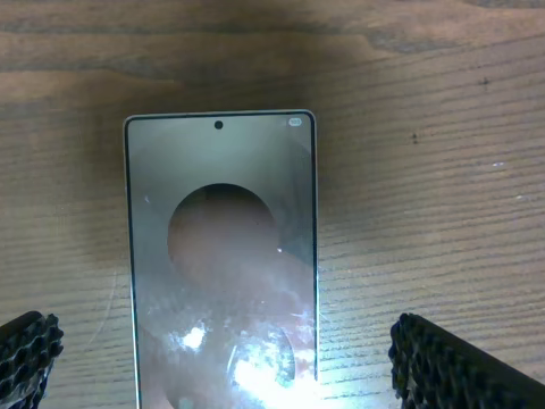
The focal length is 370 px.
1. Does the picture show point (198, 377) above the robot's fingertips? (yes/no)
no
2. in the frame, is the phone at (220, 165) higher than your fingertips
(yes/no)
yes
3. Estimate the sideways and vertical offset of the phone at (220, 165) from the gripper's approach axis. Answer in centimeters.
left: 0.1cm; up: 2.3cm
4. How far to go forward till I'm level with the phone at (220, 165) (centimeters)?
6.6cm
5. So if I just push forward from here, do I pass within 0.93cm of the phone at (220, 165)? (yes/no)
no
